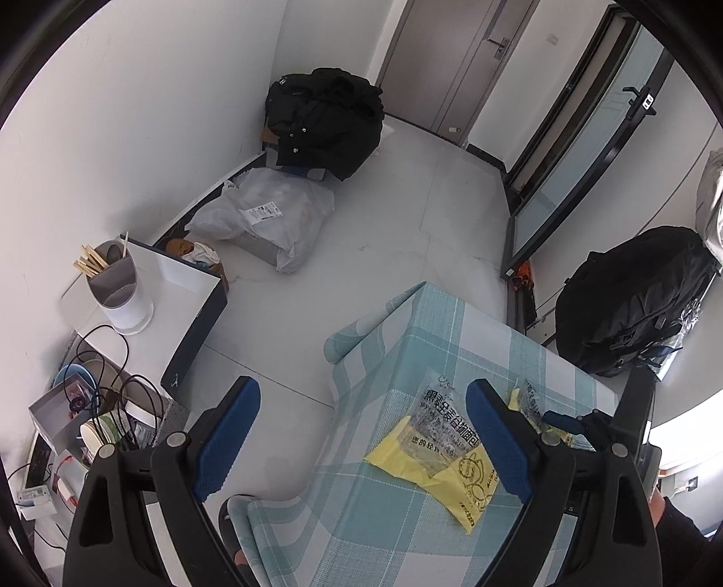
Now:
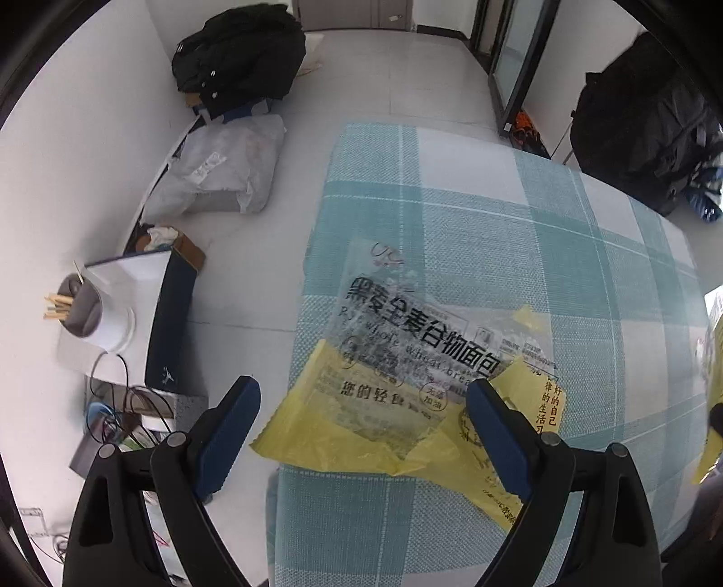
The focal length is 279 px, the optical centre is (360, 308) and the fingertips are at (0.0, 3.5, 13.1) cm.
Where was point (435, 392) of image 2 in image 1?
[450, 449]
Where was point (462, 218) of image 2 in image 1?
[474, 370]
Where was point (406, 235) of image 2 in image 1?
[447, 372]
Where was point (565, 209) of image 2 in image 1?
[528, 374]
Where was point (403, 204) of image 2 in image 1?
[448, 354]
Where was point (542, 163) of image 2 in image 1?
[525, 342]
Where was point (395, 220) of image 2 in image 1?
[443, 362]
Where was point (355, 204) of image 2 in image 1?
[426, 346]
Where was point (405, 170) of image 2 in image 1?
[453, 333]
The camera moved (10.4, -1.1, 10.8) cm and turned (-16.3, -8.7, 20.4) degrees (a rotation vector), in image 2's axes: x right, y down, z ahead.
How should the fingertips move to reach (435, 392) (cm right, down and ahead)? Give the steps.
Same point in image 1: (450, 449)
Lens distortion: too large to triangulate
Depth by eye ≈ 10.5 cm
Right of the camera ≈ 3.0 cm
Down from the camera ≈ 3.4 cm
Offset = (right, down, depth) − fingertips = (3.0, 3.4, 10.5) − (0.0, 3.5, 13.1) = (3.0, -0.1, -2.6) cm
Between the fingers? maybe
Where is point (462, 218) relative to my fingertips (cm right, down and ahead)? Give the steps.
Same point in image 1: (474, 370)
Lens distortion: too large to triangulate
Depth by eye ≈ 14.5 cm
Right of the camera ≈ 5.8 cm
Down from the camera ≈ -5.1 cm
Offset = (right, down, depth) − fingertips = (5.8, -5.1, 14.5) − (0.0, 3.5, 13.1) = (5.8, -8.6, 1.4) cm
Between the fingers? no
